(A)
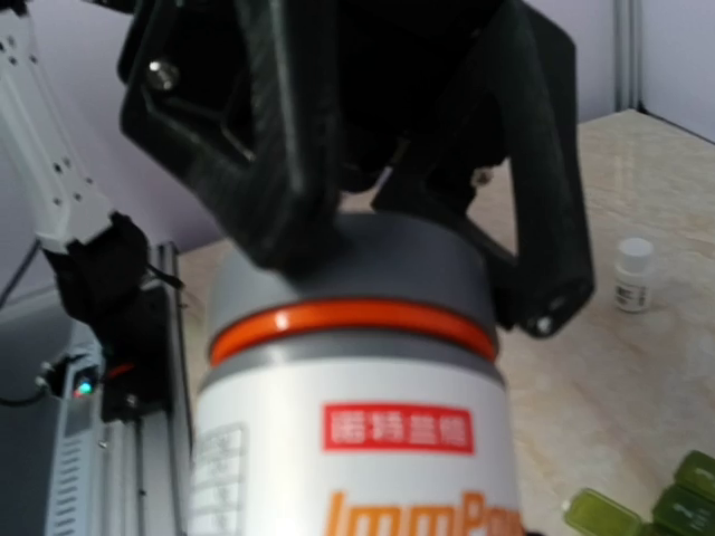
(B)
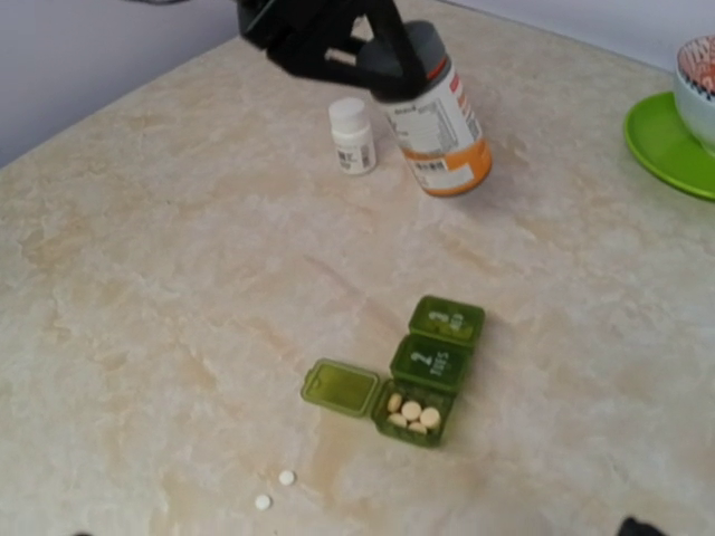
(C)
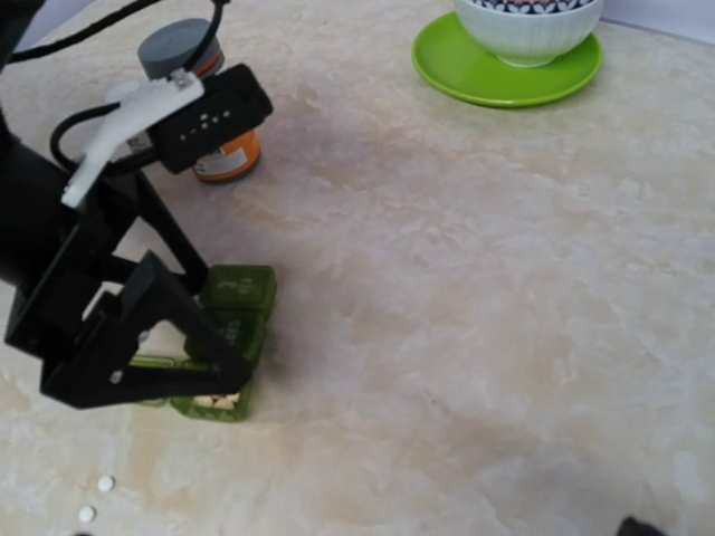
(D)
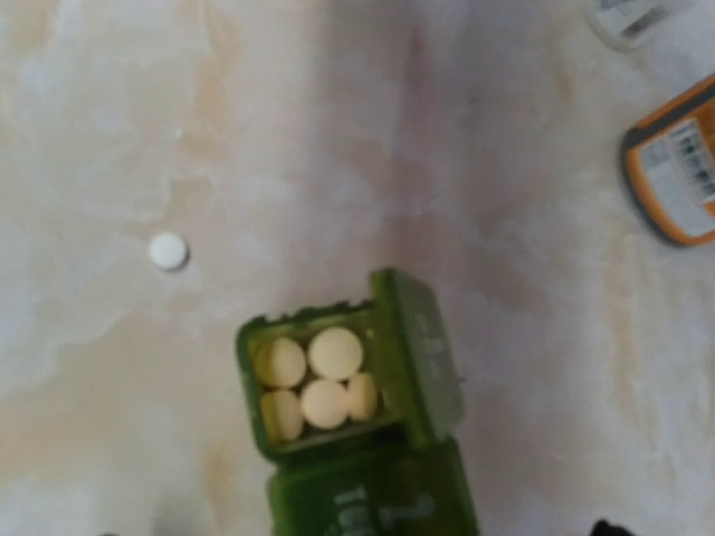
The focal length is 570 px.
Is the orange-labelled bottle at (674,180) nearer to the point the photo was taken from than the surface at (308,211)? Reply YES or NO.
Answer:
NO.
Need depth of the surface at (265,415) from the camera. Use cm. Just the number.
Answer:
10.7
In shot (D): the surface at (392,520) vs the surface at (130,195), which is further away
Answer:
surface at (130,195)
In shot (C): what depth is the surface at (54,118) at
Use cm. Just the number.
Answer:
52.0
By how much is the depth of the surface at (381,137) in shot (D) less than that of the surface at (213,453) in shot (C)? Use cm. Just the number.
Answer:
11.9
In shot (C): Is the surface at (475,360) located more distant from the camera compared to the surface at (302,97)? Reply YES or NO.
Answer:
NO.
